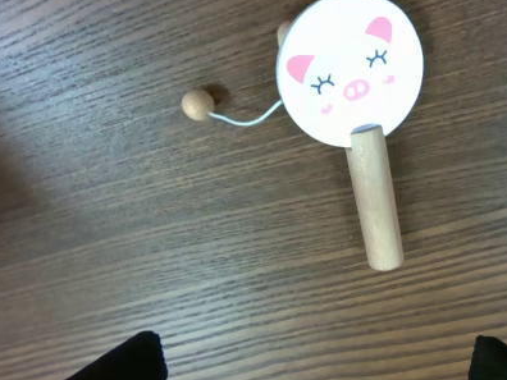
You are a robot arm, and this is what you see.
Operator: Quick check: fingertips to the round pig-face disc, along the approach axis, how far?
Robot: 7.2 centimeters.
Operator: To center the gripper on the round pig-face disc, go left or right?
Robot: Right.
Operator: Which vertical way does the arm shift, in its camera's picture, to aim straight at the round pig-face disc?
Robot: Up.
